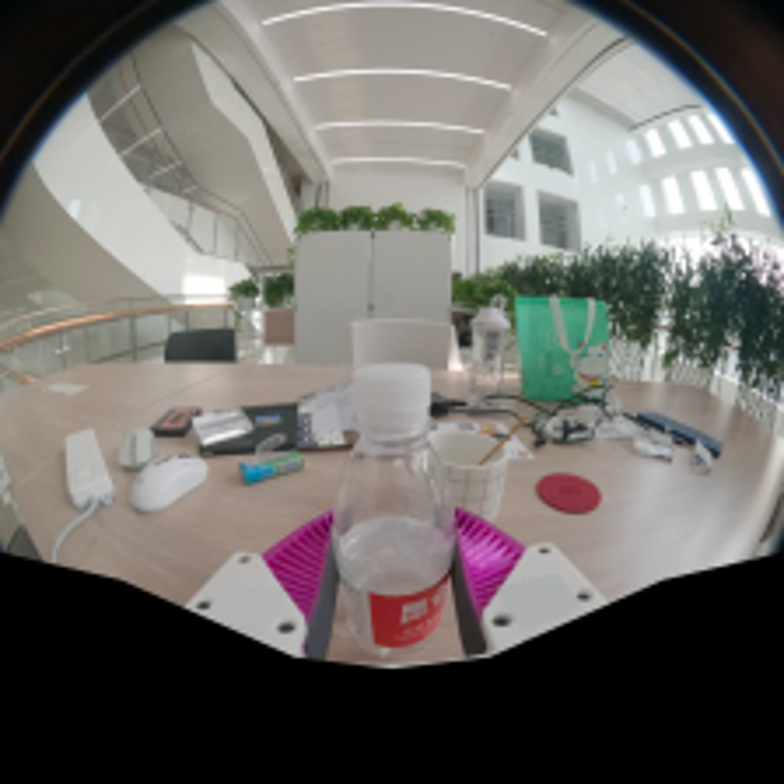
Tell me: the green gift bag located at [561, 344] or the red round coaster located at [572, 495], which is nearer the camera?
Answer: the red round coaster
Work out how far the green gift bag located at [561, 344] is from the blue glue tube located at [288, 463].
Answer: 63.2 cm
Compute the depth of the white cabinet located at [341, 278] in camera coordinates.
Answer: 275.9 cm
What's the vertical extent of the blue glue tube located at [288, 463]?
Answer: 1.9 cm
